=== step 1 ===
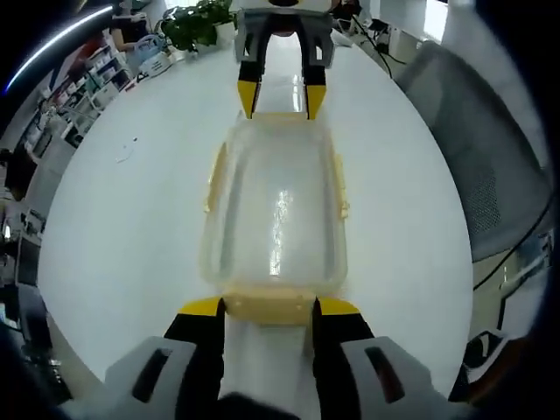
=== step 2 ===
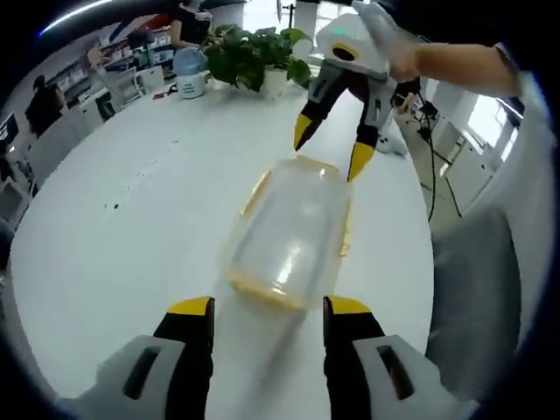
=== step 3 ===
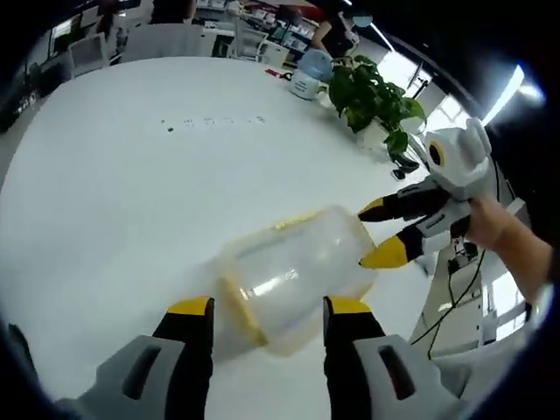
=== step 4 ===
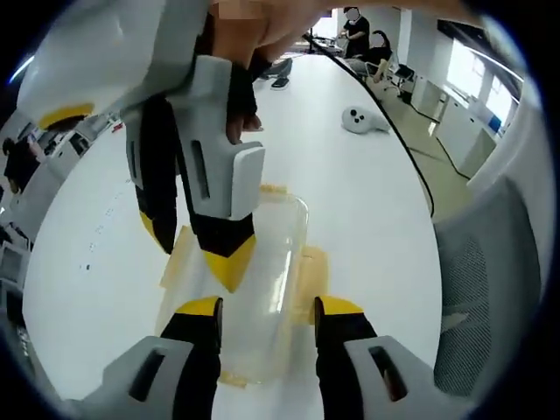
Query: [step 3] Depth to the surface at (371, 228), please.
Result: 35.2 centimetres.
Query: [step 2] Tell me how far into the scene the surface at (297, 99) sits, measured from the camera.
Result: 58.1 centimetres.
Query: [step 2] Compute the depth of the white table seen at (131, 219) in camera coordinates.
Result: 24.1 centimetres.
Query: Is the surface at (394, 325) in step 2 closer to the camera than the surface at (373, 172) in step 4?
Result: Yes.
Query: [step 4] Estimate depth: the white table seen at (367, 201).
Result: 26.1 centimetres.
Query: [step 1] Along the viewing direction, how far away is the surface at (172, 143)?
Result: 26.1 centimetres.
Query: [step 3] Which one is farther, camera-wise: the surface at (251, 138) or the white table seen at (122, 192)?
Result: The surface at (251, 138).
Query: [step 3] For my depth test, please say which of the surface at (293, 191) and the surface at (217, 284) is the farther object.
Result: The surface at (293, 191).
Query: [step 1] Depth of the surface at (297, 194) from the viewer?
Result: 17.6 centimetres.
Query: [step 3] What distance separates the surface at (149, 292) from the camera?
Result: 14.7 centimetres.
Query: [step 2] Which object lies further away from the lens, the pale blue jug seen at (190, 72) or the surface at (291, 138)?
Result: The pale blue jug seen at (190, 72).
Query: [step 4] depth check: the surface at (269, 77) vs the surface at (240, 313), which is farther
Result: The surface at (269, 77).
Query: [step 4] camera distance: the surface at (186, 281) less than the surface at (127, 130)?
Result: No.
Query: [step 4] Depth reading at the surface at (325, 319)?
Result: 7.7 centimetres.
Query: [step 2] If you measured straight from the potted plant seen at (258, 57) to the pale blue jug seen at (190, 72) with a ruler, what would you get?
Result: 27.9 centimetres.
